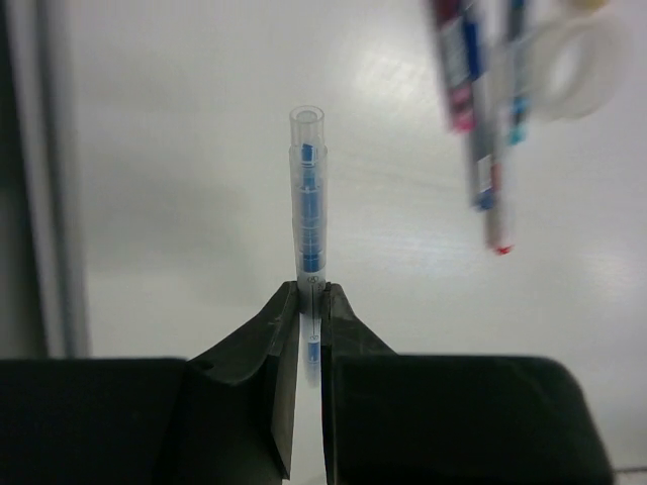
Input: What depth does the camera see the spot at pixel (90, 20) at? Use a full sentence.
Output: Relative to the camera, the spot at pixel (90, 20) sits at a depth of 7.5 inches.
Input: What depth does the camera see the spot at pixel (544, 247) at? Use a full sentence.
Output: Relative to the camera, the spot at pixel (544, 247) sits at a depth of 11.7 inches.
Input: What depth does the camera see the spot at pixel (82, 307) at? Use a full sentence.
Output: Relative to the camera, the spot at pixel (82, 307) sits at a depth of 10.0 inches.
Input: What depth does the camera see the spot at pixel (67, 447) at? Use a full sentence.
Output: Relative to the camera, the spot at pixel (67, 447) sits at a depth of 1.2 inches.
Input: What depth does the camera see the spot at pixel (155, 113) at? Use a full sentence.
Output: Relative to the camera, the spot at pixel (155, 113) sits at a depth of 8.4 inches.
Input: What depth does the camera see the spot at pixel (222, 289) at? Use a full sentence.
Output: Relative to the camera, the spot at pixel (222, 289) sits at a depth of 10.4 inches.
